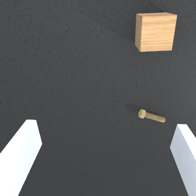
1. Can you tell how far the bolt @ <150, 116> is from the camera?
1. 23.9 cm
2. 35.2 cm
1
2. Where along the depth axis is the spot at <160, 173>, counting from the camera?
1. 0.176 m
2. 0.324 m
2
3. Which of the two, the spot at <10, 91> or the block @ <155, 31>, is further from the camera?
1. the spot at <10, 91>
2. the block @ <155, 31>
1
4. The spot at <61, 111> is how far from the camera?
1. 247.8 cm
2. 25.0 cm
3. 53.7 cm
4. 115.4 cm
2
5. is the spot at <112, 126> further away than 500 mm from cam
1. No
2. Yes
1
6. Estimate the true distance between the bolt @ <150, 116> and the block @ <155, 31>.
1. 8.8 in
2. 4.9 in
2
